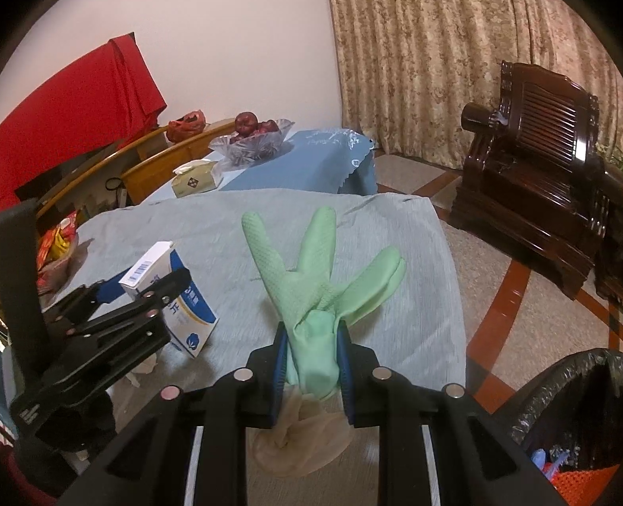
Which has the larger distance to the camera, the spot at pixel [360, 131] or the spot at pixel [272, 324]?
the spot at pixel [360, 131]
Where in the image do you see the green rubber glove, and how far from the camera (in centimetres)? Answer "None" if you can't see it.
[311, 281], 13.6 cm
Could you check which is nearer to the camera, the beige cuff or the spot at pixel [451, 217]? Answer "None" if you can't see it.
the beige cuff
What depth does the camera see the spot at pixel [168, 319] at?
approx. 17.6 cm
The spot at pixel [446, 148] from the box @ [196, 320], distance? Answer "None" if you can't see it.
approx. 208.9 cm
